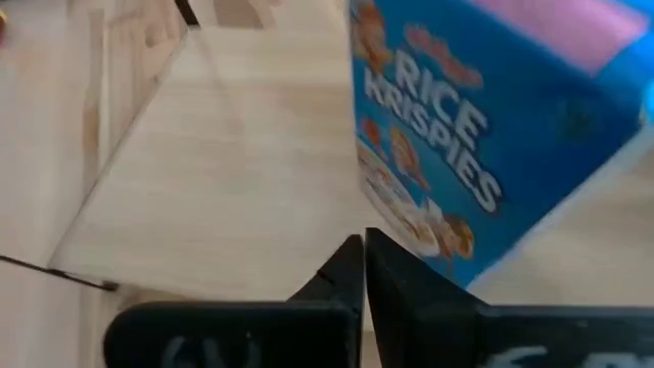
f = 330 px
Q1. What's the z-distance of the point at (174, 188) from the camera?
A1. about 8 inches

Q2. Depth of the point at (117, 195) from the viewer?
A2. about 7 inches

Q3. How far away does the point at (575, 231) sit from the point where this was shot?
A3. about 6 inches

